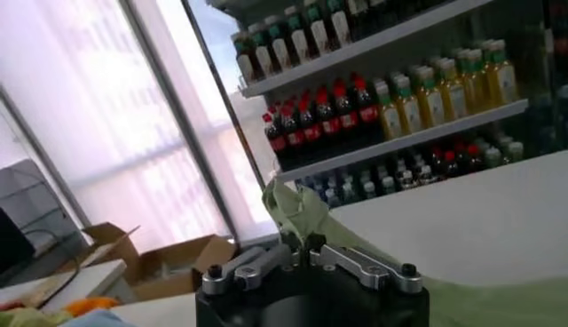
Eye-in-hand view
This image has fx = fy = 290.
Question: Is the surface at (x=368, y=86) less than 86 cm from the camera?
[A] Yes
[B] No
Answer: [B]

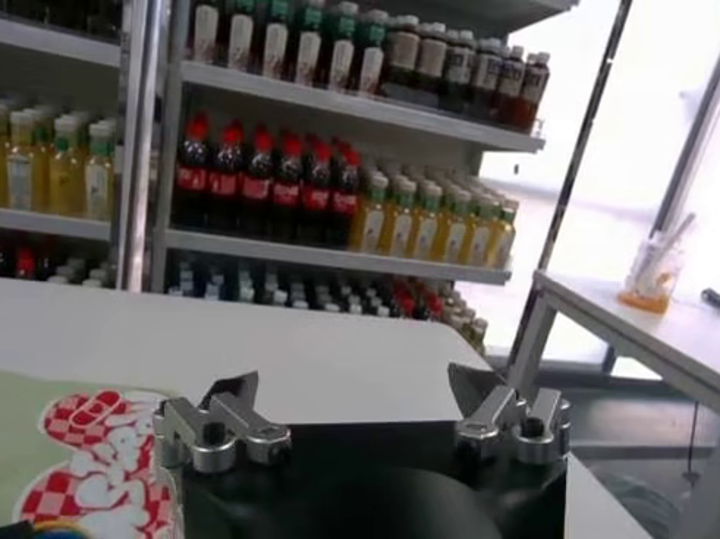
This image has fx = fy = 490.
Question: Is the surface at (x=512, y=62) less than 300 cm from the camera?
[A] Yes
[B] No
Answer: [A]

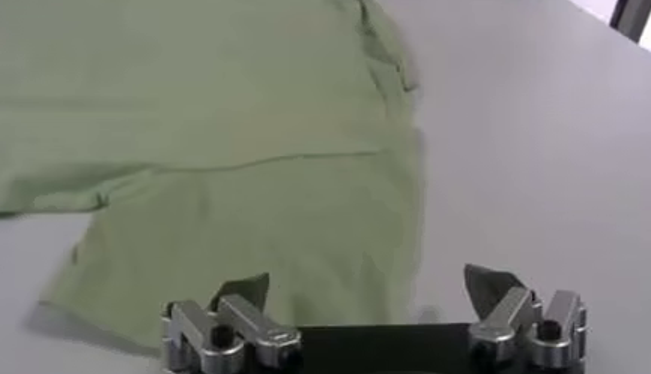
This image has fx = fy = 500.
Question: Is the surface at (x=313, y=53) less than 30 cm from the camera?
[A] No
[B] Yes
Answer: [A]

